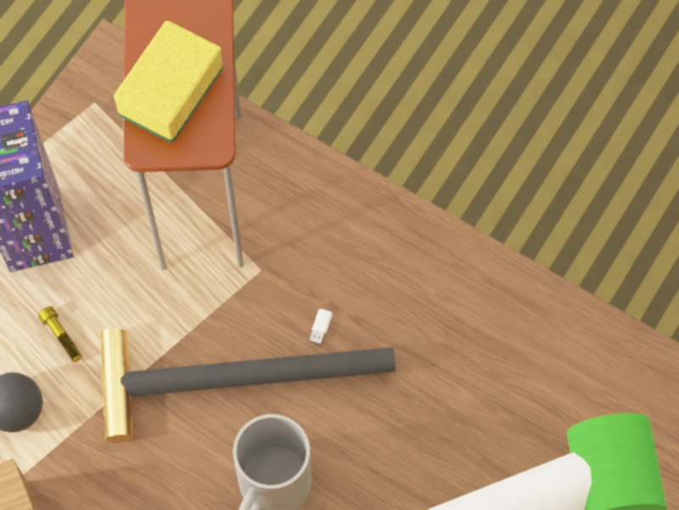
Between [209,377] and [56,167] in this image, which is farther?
[56,167]

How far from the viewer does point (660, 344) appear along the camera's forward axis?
5.681 ft

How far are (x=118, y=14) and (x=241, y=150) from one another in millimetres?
1189

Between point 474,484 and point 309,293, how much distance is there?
258 millimetres

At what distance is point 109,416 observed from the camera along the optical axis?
1676 millimetres

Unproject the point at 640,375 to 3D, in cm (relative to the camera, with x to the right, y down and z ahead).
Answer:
(30.1, 12.0, 171.9)

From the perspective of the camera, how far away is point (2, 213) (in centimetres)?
163.5

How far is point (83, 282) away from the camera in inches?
69.18

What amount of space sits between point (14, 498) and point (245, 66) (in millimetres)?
1423

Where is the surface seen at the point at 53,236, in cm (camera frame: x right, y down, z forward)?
(-28.5, -1.8, 170.9)

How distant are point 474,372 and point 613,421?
0.391m

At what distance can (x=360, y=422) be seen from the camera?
5.577ft

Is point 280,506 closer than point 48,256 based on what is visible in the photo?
Yes

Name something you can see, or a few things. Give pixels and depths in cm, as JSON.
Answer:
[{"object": "USB stick", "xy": [320, 326], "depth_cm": 173.1}, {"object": "bolt", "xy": [59, 332], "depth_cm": 172.0}]

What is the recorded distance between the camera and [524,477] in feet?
4.420

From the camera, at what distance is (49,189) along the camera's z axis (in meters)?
1.629

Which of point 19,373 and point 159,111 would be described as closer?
point 159,111

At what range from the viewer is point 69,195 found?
5.888ft
